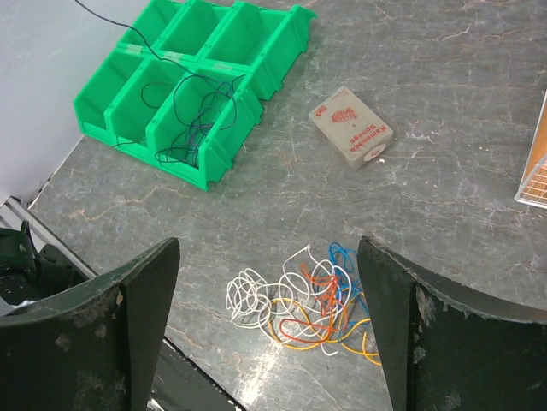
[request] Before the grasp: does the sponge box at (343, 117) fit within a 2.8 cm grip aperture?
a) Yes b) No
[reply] b) No
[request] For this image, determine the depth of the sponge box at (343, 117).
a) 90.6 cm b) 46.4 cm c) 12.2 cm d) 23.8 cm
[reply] b) 46.4 cm
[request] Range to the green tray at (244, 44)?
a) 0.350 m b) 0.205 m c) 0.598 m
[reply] c) 0.598 m
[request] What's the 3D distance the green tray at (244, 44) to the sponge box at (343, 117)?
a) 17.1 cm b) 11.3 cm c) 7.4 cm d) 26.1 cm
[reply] d) 26.1 cm
